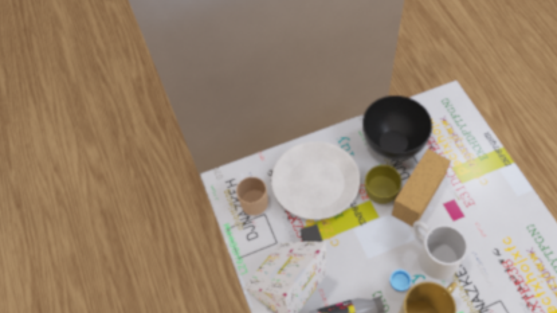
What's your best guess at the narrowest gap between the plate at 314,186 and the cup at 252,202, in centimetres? 1.4
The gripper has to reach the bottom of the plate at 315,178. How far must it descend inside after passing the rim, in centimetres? 1.7
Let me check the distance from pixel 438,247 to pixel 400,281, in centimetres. 10.3
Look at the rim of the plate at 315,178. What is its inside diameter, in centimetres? 17.6
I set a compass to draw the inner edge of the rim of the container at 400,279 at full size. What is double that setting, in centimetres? 3.3
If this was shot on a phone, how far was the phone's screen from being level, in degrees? 31
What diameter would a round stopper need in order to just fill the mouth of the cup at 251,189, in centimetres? 5.6
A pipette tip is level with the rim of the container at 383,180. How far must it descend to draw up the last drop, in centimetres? 3.8
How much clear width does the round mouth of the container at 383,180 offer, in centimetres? 7.0
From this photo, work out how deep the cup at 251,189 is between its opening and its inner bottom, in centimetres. 5.2
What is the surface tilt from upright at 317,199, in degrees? 90
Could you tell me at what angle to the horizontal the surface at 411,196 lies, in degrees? 0
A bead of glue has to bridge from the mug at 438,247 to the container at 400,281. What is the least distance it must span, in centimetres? 3.1
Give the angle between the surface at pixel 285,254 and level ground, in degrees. 56
